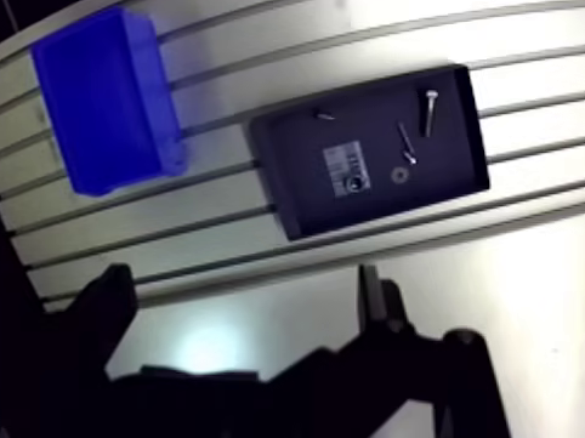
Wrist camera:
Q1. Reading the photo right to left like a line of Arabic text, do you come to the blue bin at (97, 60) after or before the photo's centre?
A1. After

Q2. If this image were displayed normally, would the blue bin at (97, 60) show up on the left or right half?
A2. Left

